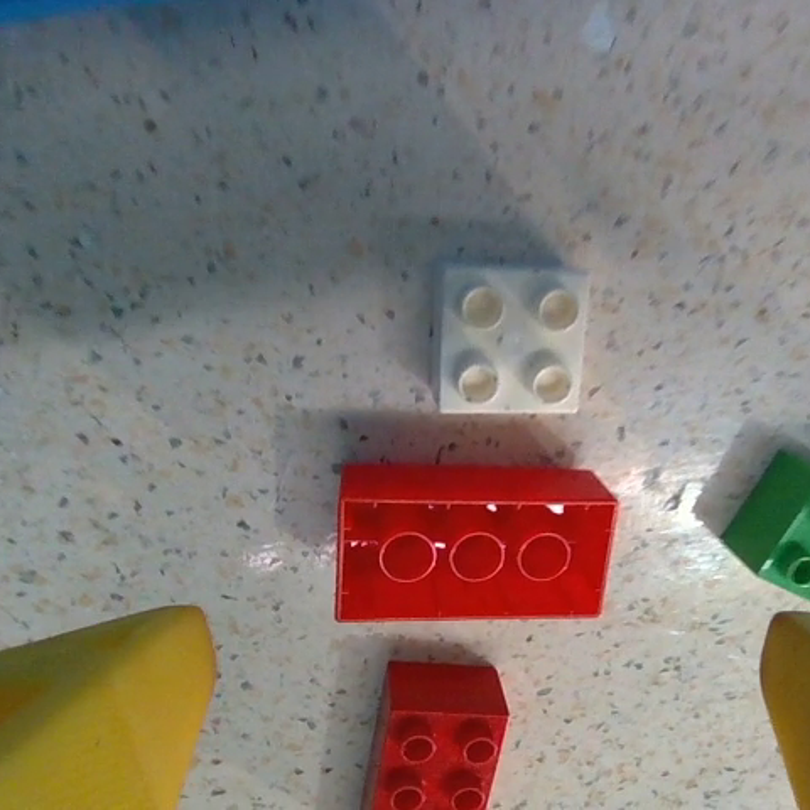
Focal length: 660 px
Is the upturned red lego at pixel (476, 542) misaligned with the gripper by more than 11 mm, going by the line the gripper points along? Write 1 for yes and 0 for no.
1
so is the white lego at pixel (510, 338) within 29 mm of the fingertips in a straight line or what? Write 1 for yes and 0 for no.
0
